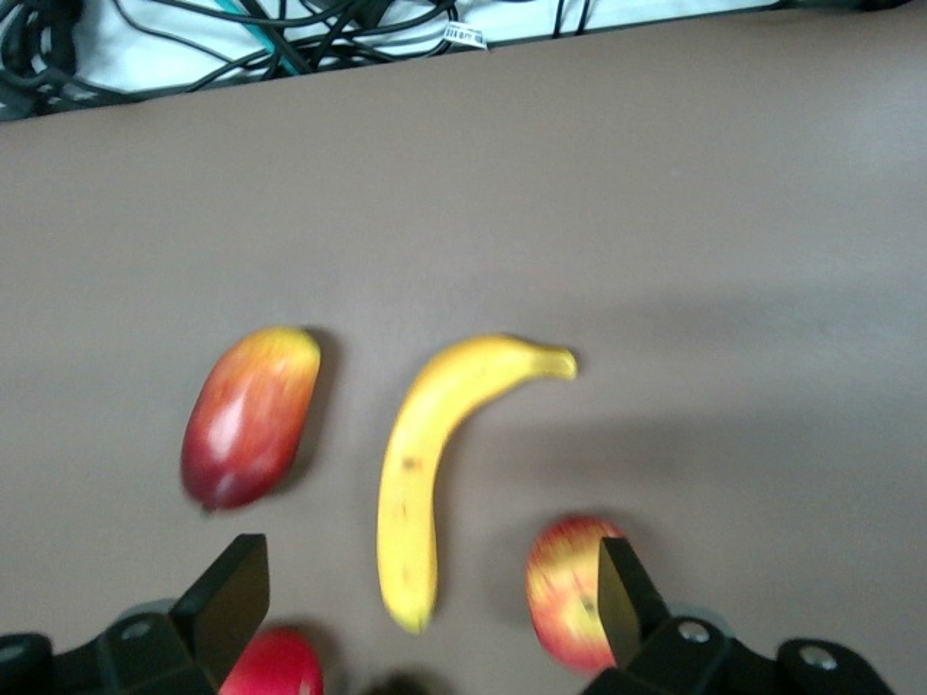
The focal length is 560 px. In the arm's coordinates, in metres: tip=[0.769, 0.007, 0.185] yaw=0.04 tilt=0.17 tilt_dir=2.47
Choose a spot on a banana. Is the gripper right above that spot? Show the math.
Banana: pixel (481, 368)
Going straight down, the gripper lands at: (492, 460)
Gap right in the picture: about -0.002 m
Gap up in the picture: about 0.057 m
Picture right, in the arm's axes = (cos(yaw), sin(yaw)) = (cos(0.04), sin(0.04)) = (0.999, 0.040)
Picture up, in the arm's axes = (-sin(yaw), cos(yaw)) = (-0.040, 0.999)
Move = gap right * picture right + gap up * picture up = -0.002 * (0.999, 0.040) + 0.057 * (-0.040, 0.999) = (-0.004, 0.057) m
New position = tip + move = (0.769, 0.007) + (-0.004, 0.057) = (0.765, 0.064) m
Length of the move = sqrt((-0.004)^2 + 0.057^2) = 0.057 m
Lined up (within 0.02 m)? 0.057 >= 0.02, so no
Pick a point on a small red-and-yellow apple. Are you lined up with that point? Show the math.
Small red-and-yellow apple: pixel (278, 665)
Going straight down, the gripper lands at: (492, 460)
Gap right in the picture: about -0.123 m
Gap up in the picture: about -0.113 m
Picture right, in the arm's axes = (cos(yaw), sin(yaw)) = (cos(0.04), sin(0.04)) = (0.999, 0.040)
Picture up, in the arm's axes = (-sin(yaw), cos(yaw)) = (-0.040, 0.999)
Move = gap right * picture right + gap up * picture up = -0.123 * (0.999, 0.040) + (-0.113) * (-0.040, 0.999) = (-0.118, -0.118) m
New position = tip + move = (0.769, 0.007) + (-0.118, -0.118) = (0.651, -0.111) m
Length of the move = sqrt((-0.118)^2 + (-0.118)^2) = 0.167 m
Lined up (within 0.02 m)? 0.167 >= 0.02, so no
